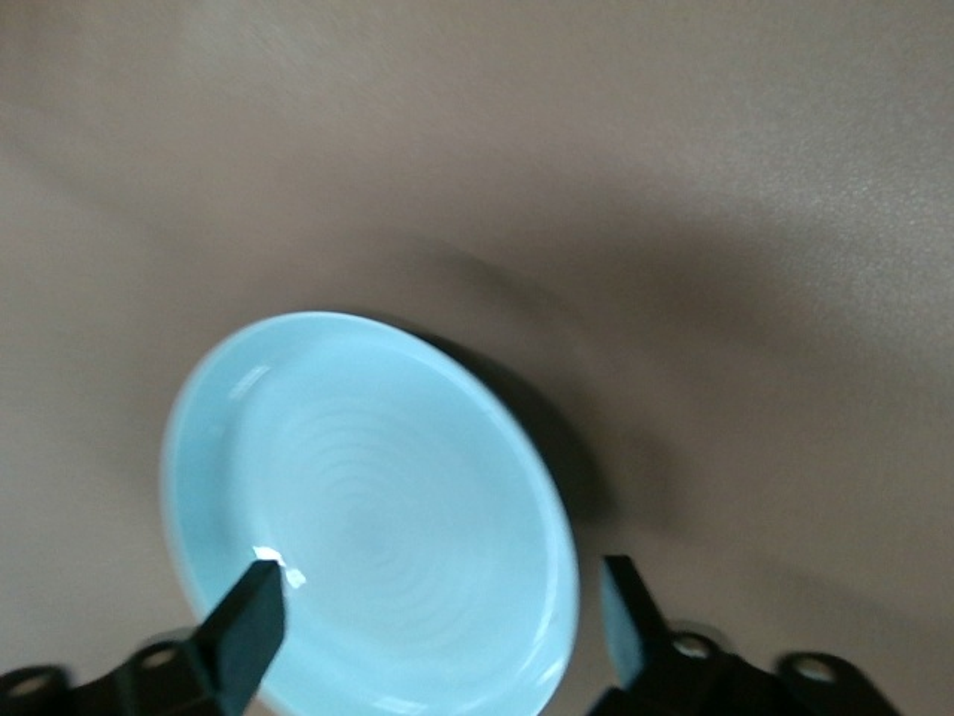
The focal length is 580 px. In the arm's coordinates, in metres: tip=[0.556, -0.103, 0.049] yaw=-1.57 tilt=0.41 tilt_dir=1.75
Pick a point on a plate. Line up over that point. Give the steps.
Plate: at (336, 451)
Spot straight below the gripper: (504, 500)
Offset right in the image ~ -0.074 m
Offset up in the image ~ 0.009 m
Image right, in the arm's axes = (cos(yaw), sin(yaw)) = (cos(-1.57), sin(-1.57)) = (0.001, -1.000)
Image up, in the arm's axes = (-sin(yaw), cos(yaw)) = (1.000, 0.001)
Move = offset right * image right + offset up * image up = -0.074 * (0.001, -1.000) + 0.009 * (1.000, 0.001) = (0.009, 0.074) m
Goal = tip + move = (0.556, -0.103) + (0.009, 0.074) = (0.565, -0.029) m
Distance to move = sqrt(0.009**2 + 0.074**2) = 0.075 m
Already lined up (within 0.02 m)? 0.075 >= 0.02, so no
